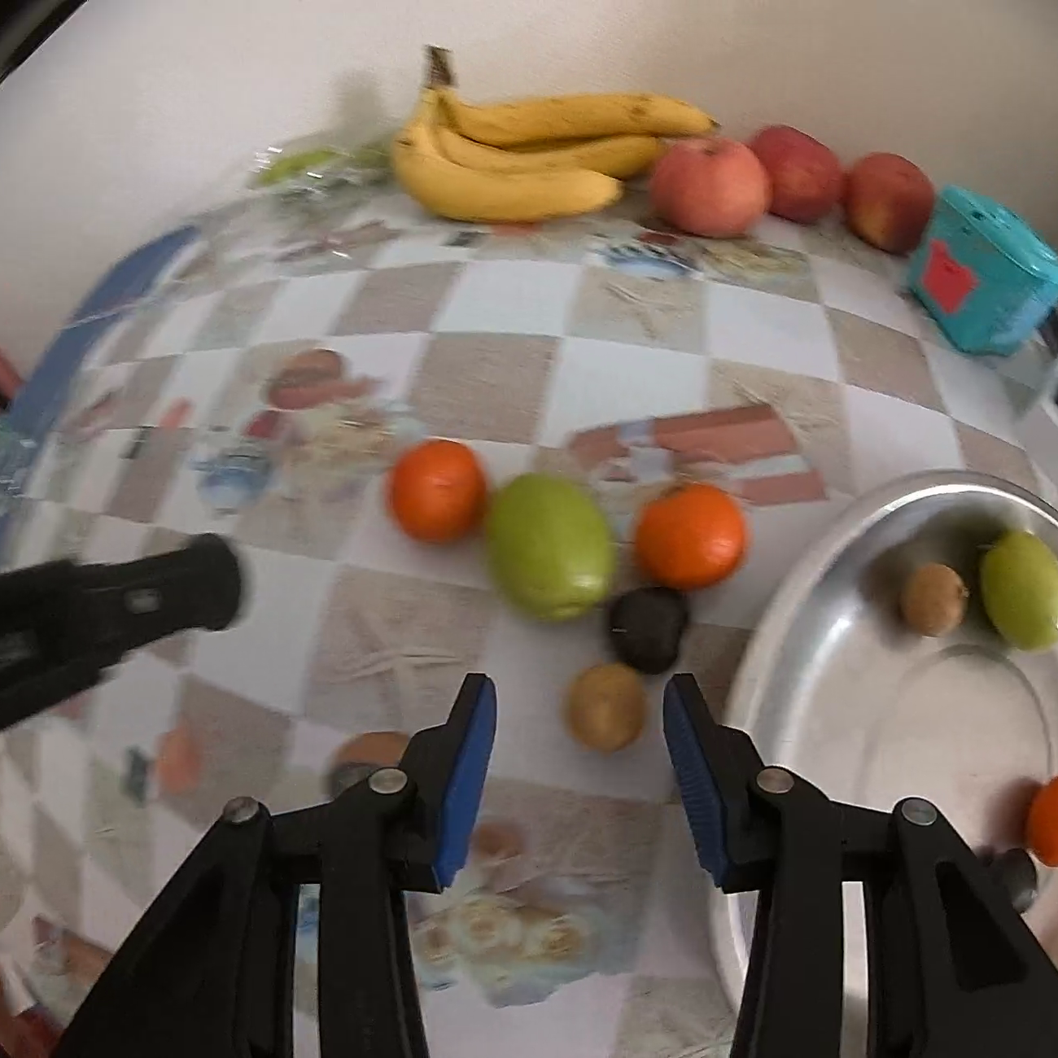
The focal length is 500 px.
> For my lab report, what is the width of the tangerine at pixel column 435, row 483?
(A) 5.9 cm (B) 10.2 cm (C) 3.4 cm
(C) 3.4 cm
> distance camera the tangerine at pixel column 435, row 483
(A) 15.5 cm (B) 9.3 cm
(A) 15.5 cm
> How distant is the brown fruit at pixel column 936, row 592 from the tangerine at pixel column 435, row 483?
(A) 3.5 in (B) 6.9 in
(B) 6.9 in
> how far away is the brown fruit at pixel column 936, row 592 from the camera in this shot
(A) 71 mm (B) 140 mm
(B) 140 mm
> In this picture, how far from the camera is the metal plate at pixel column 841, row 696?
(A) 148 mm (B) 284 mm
(A) 148 mm
